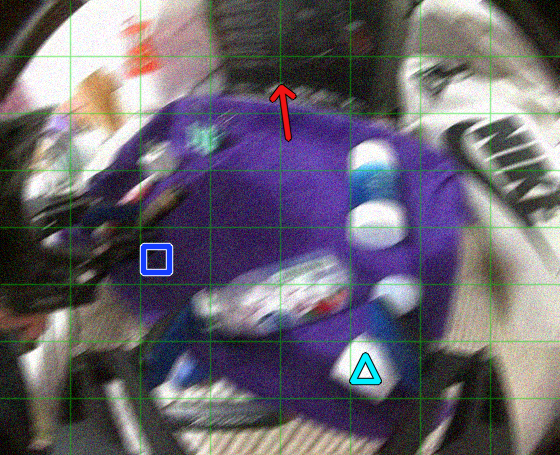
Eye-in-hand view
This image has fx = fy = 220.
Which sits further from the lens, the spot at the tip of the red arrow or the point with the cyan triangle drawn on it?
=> The spot at the tip of the red arrow.
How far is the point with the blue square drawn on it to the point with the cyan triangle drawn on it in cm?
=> 16.4 centimetres.
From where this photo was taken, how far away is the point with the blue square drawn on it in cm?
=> 15.2 centimetres.
